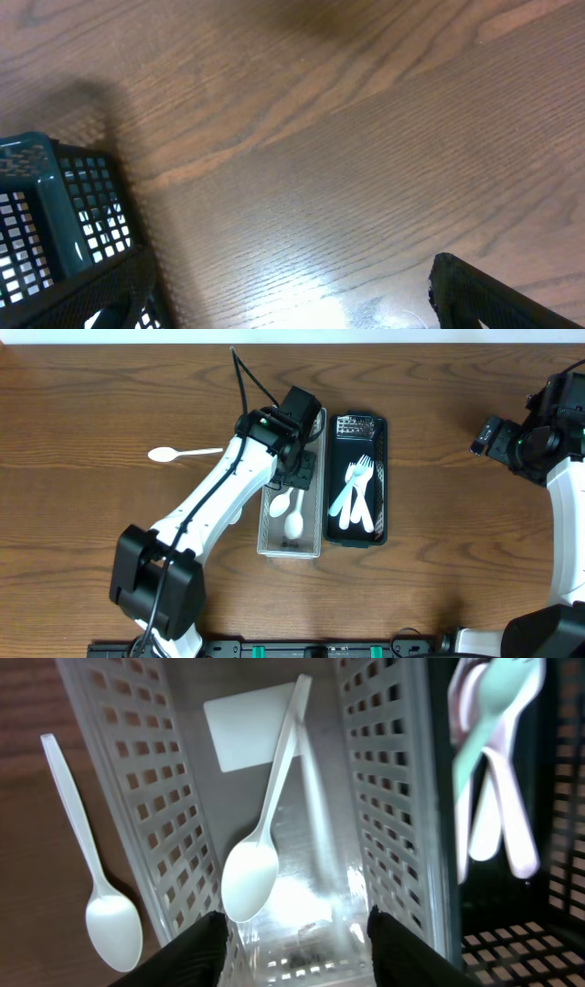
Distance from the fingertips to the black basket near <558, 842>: 21.6 centimeters.
